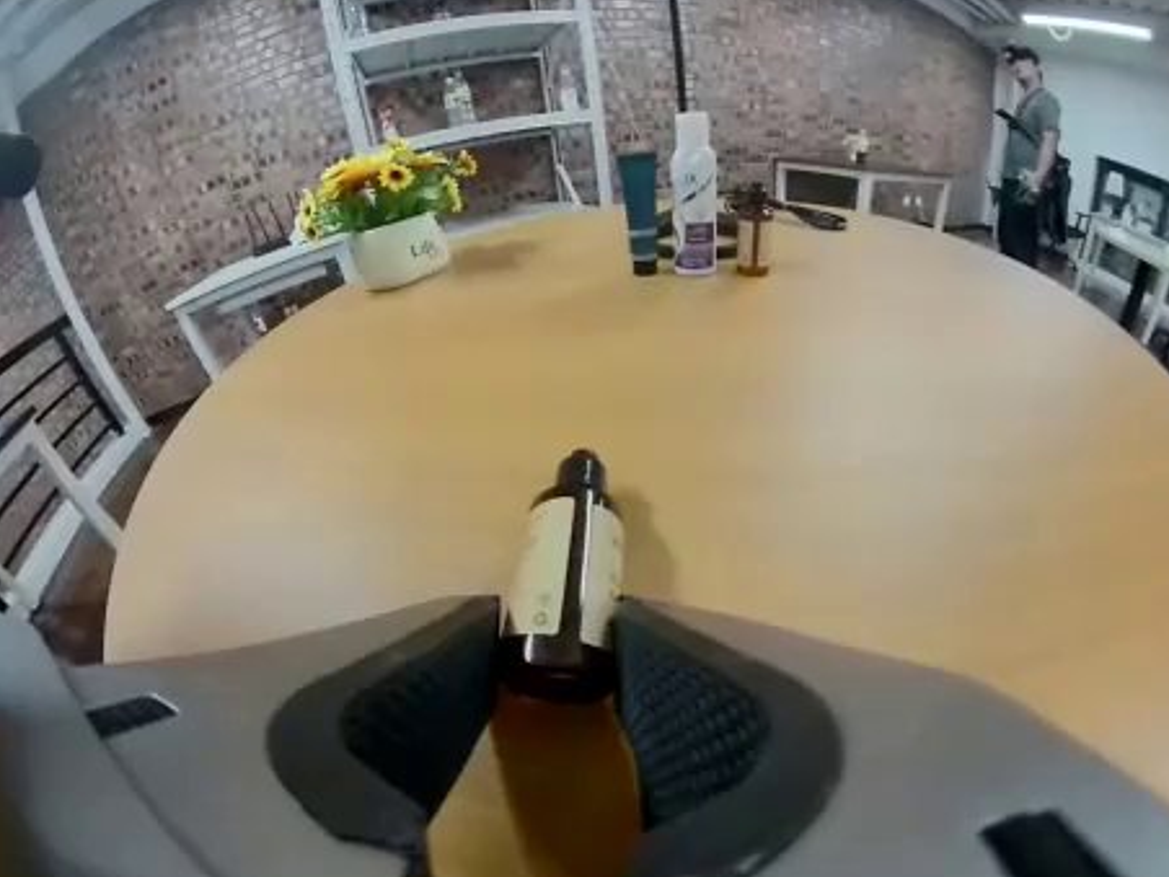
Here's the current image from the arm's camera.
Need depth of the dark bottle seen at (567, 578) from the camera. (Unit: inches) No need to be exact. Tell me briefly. The estimated depth of the dark bottle seen at (567, 578) from the camera is 4 in.
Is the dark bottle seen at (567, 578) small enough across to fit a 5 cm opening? yes
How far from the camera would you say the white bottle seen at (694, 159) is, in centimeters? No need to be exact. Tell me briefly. The distance between the lens and the white bottle seen at (694, 159) is 29 cm.
